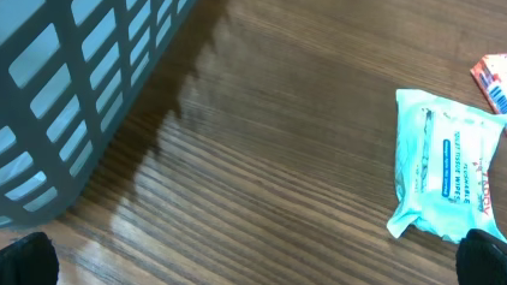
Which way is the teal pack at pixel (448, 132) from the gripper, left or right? Pretty sure it's right.
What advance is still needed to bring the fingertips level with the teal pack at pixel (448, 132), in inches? Around 6.8 inches to go.
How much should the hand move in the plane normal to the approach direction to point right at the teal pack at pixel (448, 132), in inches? It's 5.3 inches to the right and 2.4 inches down in the gripper's frame.
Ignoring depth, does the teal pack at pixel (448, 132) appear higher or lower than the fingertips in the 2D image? The teal pack at pixel (448, 132) is higher in the 2D image.
